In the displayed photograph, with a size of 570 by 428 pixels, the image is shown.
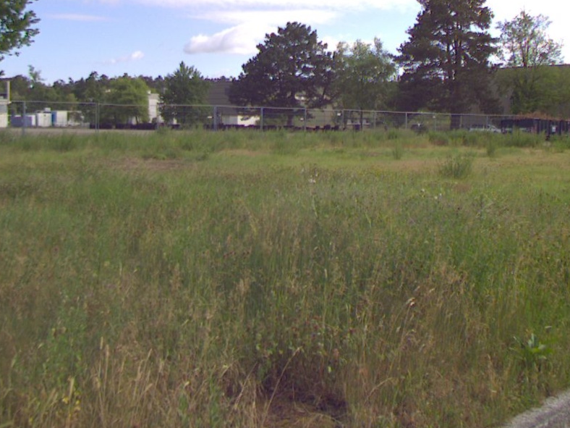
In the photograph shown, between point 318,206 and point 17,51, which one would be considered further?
point 17,51

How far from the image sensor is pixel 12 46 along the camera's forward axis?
24.0m

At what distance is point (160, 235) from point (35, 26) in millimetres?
20016

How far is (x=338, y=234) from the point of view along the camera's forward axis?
6.67m

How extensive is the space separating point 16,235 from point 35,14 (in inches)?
836

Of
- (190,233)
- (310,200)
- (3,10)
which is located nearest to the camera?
(190,233)

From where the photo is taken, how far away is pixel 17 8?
77.0 ft

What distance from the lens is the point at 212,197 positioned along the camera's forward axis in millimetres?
9948

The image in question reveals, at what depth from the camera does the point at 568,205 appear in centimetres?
990

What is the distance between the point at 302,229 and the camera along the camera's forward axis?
6.54 meters

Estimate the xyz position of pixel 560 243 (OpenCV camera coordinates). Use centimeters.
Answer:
(250, 24, 682)

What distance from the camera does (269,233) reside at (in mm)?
6636

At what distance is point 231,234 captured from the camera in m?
6.70

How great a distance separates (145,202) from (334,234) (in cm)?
332

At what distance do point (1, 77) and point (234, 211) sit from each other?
19.6 metres

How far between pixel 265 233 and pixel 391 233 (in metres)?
1.26

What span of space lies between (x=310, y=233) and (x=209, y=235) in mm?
945

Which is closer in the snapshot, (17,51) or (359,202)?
(359,202)

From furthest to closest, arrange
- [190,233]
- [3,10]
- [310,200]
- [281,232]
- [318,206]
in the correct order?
[3,10] > [310,200] > [318,206] > [190,233] > [281,232]

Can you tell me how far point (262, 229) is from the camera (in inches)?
266

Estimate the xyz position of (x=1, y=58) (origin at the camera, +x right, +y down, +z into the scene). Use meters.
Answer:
(-10.25, -5.38, 24.87)

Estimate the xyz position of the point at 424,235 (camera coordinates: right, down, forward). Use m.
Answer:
(1.21, 0.17, 6.51)
